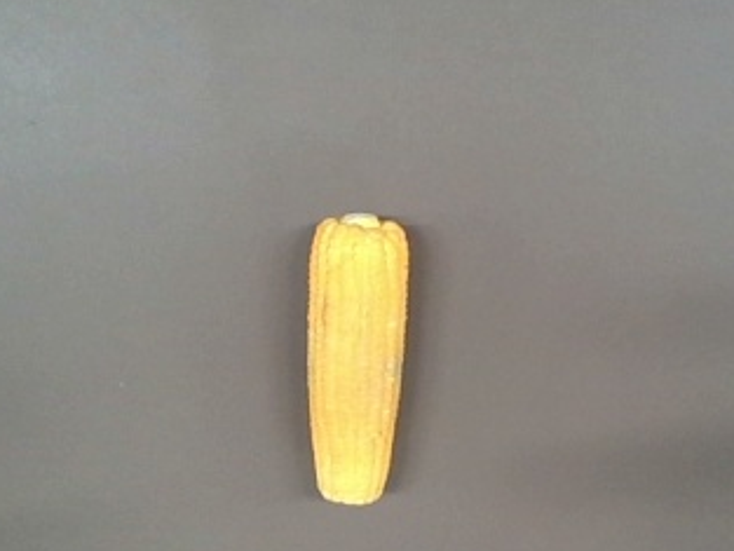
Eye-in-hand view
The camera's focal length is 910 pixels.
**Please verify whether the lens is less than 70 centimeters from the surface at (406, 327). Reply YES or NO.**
YES.

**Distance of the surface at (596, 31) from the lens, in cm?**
47.8 centimeters.

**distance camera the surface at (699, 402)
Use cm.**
50.2 centimeters.

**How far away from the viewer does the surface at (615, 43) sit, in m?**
0.478 meters.

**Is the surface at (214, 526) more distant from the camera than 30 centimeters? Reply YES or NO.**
YES.

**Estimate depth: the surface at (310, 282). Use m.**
0.480 meters.

